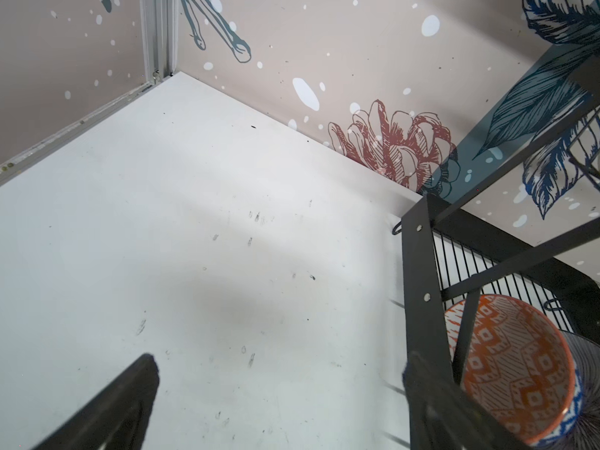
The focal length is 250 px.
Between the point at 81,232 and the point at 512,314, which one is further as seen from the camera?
the point at 512,314

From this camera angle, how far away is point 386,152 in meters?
0.50

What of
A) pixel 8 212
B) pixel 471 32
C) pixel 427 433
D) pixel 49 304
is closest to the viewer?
pixel 427 433

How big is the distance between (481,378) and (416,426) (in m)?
0.24

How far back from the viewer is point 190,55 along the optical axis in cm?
44.3

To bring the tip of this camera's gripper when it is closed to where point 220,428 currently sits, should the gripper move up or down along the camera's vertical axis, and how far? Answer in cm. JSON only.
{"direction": "down", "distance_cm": 9.7}

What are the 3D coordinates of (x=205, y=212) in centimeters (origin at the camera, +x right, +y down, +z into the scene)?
(-11.4, -1.4, 29.3)

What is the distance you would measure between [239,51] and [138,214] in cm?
32.8

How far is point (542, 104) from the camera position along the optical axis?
0.41m

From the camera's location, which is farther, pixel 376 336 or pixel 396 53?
pixel 396 53

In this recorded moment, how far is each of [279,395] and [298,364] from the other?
0.03 metres

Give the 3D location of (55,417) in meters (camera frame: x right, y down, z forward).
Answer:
(-0.166, 0.121, 0.160)

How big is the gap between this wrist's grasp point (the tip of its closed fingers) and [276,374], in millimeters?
156

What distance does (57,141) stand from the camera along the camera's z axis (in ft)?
1.05

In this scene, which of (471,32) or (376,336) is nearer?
(376,336)

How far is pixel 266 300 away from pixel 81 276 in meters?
0.17

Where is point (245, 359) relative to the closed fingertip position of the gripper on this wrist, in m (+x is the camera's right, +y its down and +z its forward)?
(-0.041, 0.064, 0.131)

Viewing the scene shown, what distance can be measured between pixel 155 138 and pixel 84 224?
0.14 meters

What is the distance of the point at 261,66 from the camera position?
1.440 feet

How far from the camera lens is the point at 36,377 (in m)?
0.17

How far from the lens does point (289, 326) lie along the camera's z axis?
0.26 metres

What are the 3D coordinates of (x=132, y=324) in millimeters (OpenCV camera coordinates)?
(-143, 79, 205)

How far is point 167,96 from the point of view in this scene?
382mm

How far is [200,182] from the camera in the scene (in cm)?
31.4

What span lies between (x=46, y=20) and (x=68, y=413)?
1.232ft

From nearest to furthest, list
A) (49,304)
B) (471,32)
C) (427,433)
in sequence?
(427,433) → (49,304) → (471,32)

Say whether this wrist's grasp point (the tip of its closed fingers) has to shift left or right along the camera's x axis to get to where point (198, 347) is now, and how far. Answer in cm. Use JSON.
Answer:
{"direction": "left", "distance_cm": 8.0}
